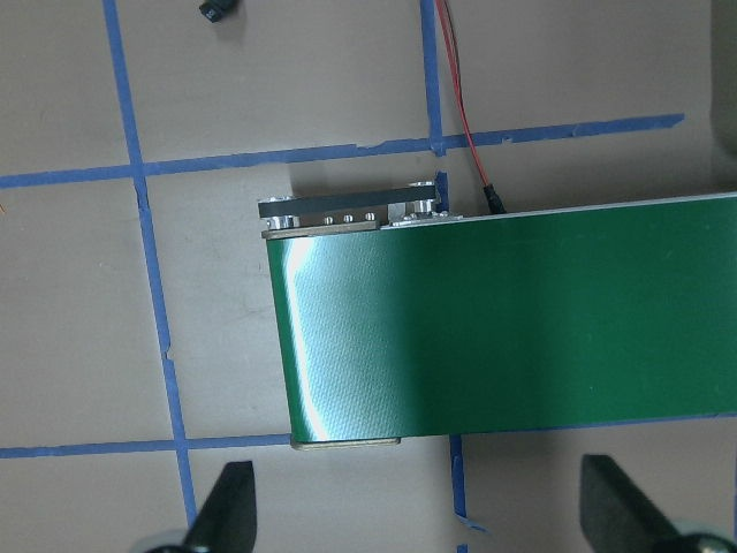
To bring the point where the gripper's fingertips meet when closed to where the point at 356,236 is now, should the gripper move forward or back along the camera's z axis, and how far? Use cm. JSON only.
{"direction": "forward", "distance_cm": 19.7}

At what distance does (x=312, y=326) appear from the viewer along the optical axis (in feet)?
1.219

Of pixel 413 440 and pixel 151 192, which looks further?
pixel 413 440

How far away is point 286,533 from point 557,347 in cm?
29.8

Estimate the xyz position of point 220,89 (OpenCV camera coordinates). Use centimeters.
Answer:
(-11.7, -14.6, 41.2)

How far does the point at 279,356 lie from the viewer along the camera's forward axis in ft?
1.478

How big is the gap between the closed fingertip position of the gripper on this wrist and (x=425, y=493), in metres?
0.336

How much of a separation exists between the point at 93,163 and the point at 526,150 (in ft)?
1.122

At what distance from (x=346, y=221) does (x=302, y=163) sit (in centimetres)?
8.7

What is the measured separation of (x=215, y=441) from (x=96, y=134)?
274mm

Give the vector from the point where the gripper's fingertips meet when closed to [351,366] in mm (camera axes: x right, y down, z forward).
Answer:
(-26, 5, 215)

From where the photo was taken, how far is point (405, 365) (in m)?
0.374

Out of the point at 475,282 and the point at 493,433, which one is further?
the point at 493,433

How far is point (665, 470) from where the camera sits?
0.452m

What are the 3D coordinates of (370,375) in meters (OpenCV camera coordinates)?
(-0.001, 0.068, 0.376)

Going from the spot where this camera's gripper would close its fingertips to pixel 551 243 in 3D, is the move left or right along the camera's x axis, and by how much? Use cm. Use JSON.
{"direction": "right", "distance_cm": 10.7}

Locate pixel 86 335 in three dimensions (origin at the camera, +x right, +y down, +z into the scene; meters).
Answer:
(-0.243, 0.049, 0.456)

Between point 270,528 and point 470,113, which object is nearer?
point 470,113

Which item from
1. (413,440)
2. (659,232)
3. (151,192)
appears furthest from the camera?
(413,440)

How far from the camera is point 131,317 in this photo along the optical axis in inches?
17.74

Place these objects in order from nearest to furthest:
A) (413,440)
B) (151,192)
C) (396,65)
(396,65) < (151,192) < (413,440)

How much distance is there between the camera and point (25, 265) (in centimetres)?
44.6

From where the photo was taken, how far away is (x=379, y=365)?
0.374 meters

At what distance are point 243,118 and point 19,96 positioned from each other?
0.180 m

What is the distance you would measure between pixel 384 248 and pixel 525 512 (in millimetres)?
279

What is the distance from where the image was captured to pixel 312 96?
410 millimetres

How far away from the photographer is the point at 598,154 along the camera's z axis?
40.8 cm
